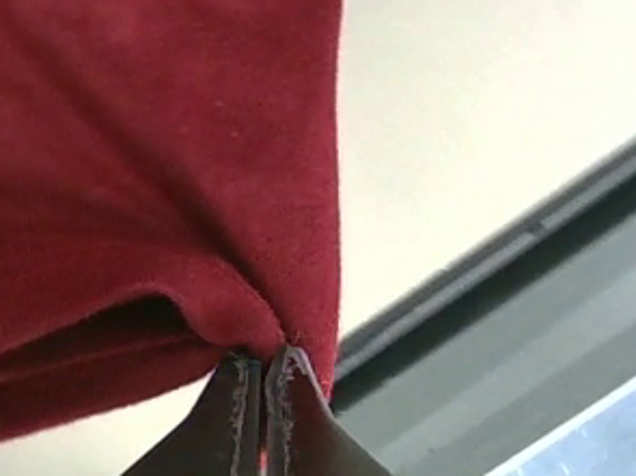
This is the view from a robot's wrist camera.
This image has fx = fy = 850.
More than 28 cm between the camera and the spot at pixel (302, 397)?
no
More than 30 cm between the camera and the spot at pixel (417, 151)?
no
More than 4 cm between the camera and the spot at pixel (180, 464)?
yes
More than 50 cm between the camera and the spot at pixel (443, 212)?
no
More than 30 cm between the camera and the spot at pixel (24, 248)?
no
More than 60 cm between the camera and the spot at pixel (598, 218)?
no
